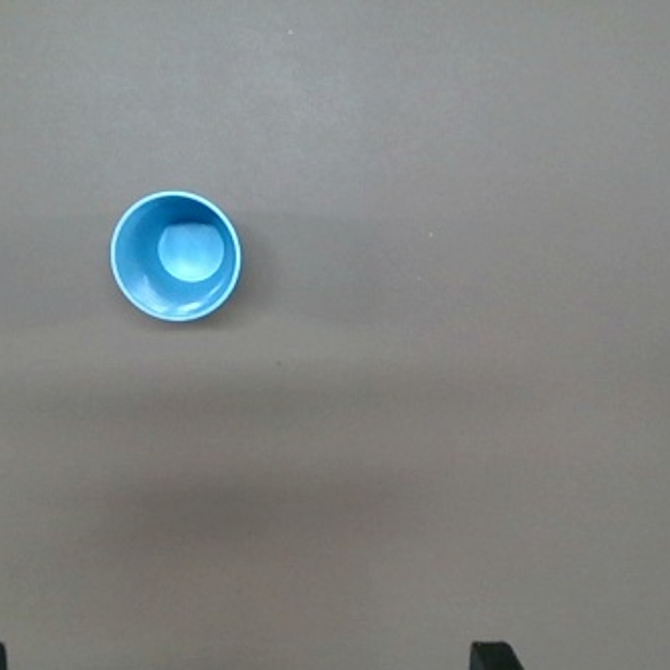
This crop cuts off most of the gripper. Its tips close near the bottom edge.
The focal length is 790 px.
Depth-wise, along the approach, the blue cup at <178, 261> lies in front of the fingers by 42.7 cm.
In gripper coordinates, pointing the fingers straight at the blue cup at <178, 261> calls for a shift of 7.4 cm to the left and 10.1 cm up.
